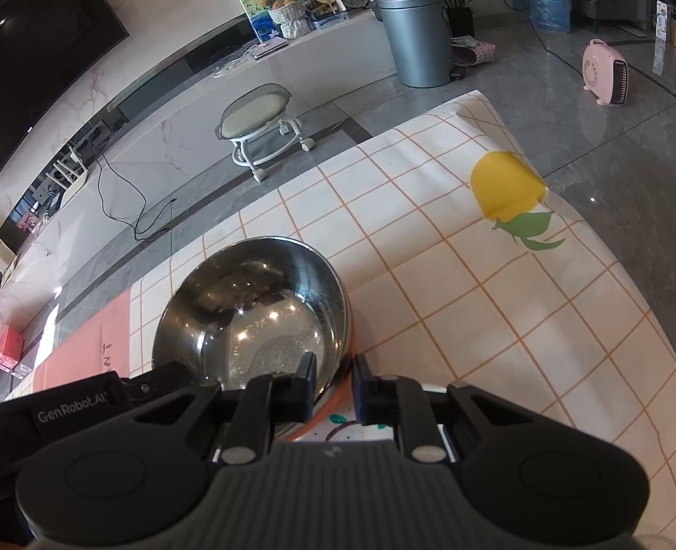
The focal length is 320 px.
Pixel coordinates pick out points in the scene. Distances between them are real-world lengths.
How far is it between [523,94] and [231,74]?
111.2 cm

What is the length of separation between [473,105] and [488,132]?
2.36 inches

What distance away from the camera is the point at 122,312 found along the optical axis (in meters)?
0.326

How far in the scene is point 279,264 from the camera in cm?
18.3

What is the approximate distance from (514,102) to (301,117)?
0.837m

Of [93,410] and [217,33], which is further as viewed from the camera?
[217,33]

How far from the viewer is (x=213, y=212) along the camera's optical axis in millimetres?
1071

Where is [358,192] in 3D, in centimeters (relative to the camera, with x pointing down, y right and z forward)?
(-7.7, 1.9, 30.0)

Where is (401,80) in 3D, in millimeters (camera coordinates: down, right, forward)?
(-805, 262, 1157)

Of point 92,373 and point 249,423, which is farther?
point 92,373

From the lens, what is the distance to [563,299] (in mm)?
186

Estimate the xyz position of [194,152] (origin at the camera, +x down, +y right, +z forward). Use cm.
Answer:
(-50.5, -58.3, 117.1)

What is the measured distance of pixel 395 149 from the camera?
1.042 feet

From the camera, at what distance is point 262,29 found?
1.079 metres

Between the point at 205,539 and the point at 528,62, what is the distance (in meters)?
1.688

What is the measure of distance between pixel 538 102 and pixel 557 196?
3.311 feet

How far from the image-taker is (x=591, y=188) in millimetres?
662

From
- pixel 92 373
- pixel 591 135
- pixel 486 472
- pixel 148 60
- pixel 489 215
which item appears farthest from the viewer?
pixel 148 60

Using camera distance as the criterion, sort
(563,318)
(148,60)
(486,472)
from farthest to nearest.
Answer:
(148,60), (563,318), (486,472)

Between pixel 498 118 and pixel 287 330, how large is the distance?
0.378 metres

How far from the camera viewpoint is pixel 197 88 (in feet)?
3.571

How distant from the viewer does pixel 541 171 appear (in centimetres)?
74.1

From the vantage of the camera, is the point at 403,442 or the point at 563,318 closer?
the point at 403,442
